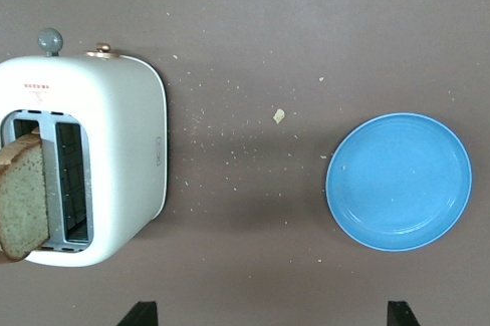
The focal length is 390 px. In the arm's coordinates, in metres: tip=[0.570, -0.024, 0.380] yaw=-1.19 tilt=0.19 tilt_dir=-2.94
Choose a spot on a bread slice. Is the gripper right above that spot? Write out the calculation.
Bread slice: pixel (10, 209)
Where the gripper would land: (300, 130)
Error right in the image ~ -0.256 m
Error up in the image ~ -0.025 m
Image right, in the arm's axes = (cos(yaw), sin(yaw)) = (cos(-1.19), sin(-1.19)) = (0.372, -0.928)
Image up, in the arm's axes = (-sin(yaw), cos(yaw)) = (0.928, 0.372)
Move = error right * image right + error up * image up = -0.256 * (0.372, -0.928) + (-0.025) * (0.928, 0.372) = (-0.118, 0.228) m
New position = tip + move = (0.570, -0.024) + (-0.118, 0.228) = (0.452, 0.204) m
Length of the move = sqrt((-0.118)**2 + 0.228**2) = 0.257 m
Lined up (within 0.02 m)? 0.257 >= 0.02, so no
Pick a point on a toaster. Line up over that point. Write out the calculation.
Toaster: pixel (95, 103)
Where the gripper would land: (300, 130)
Error right in the image ~ -0.192 m
Error up in the image ~ 0.062 m
Image right, in the arm's axes = (cos(yaw), sin(yaw)) = (cos(-1.19), sin(-1.19)) = (0.372, -0.928)
Image up, in the arm's axes = (-sin(yaw), cos(yaw)) = (0.928, 0.372)
Move = error right * image right + error up * image up = -0.192 * (0.372, -0.928) + 0.062 * (0.928, 0.372) = (-0.014, 0.201) m
New position = tip + move = (0.570, -0.024) + (-0.014, 0.201) = (0.556, 0.177) m
Length of the move = sqrt((-0.014)**2 + 0.201**2) = 0.201 m
Lined up before moving (within 0.02 m)? 0.201 >= 0.02, so no
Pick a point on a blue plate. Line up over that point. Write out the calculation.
Blue plate: pixel (399, 178)
Where the gripper would land: (300, 130)
Error right in the image ~ 0.138 m
Error up in the image ~ -0.068 m
Image right, in the arm's axes = (cos(yaw), sin(yaw)) = (cos(-1.19), sin(-1.19)) = (0.372, -0.928)
Image up, in the arm's axes = (-sin(yaw), cos(yaw)) = (0.928, 0.372)
Move = error right * image right + error up * image up = 0.138 * (0.372, -0.928) + (-0.068) * (0.928, 0.372) = (-0.012, -0.153) m
New position = tip + move = (0.570, -0.024) + (-0.012, -0.153) = (0.558, -0.177) m
Length of the move = sqrt((-0.012)**2 + (-0.153)**2) = 0.153 m
Lined up before moving (within 0.02 m)? 0.153 >= 0.02, so no
